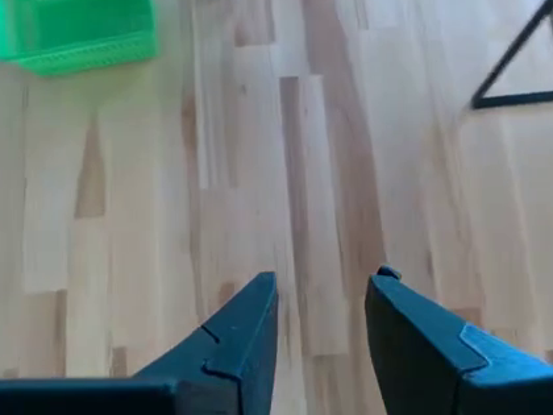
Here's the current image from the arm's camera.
Of the surface at (x=105, y=220) and the surface at (x=445, y=327), the more distant from the viewpoint is the surface at (x=105, y=220).
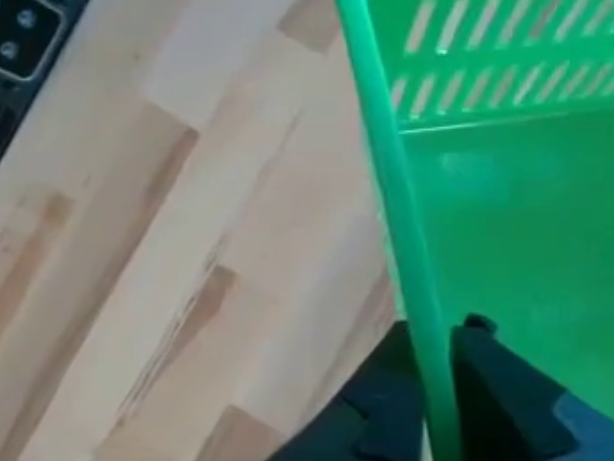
Of the surface at (x=241, y=161) and the surface at (x=580, y=361), the more distant from the viewpoint is the surface at (x=241, y=161).
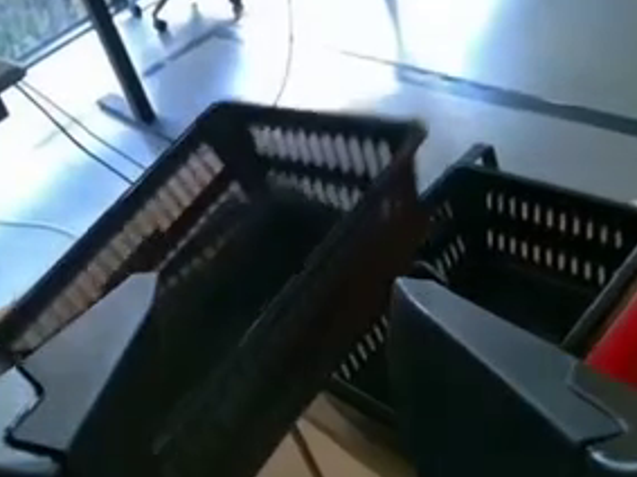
Of the surface at (x=440, y=129) and the surface at (x=631, y=318), the more distant from the viewpoint is the surface at (x=440, y=129).
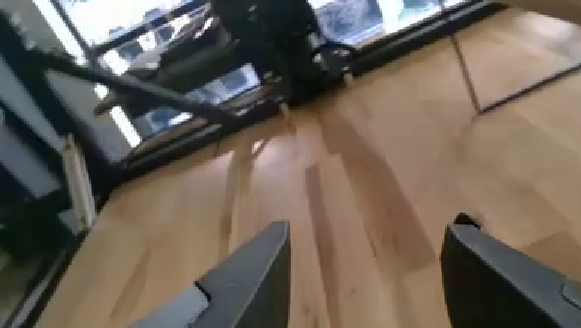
Of the surface at (x=548, y=47) and the surface at (x=14, y=286), the more distant from the viewpoint is the surface at (x=14, y=286).
